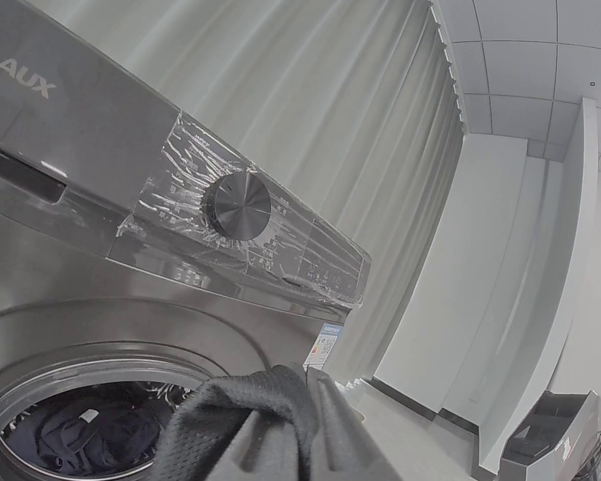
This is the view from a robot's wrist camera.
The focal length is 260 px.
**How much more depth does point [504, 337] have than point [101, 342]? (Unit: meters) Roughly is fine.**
about 1.8 m

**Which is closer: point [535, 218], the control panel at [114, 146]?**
the control panel at [114, 146]

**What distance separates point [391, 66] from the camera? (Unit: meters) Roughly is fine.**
about 1.2 m

